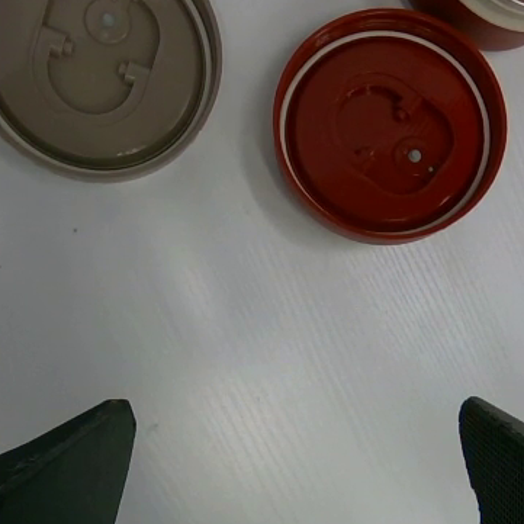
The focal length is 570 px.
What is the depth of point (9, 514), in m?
0.088
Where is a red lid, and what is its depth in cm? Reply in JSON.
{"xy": [391, 111], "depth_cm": 29.2}
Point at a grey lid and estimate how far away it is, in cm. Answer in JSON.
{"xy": [97, 82], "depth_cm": 26.6}
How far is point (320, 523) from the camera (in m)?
0.328
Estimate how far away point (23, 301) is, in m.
0.275
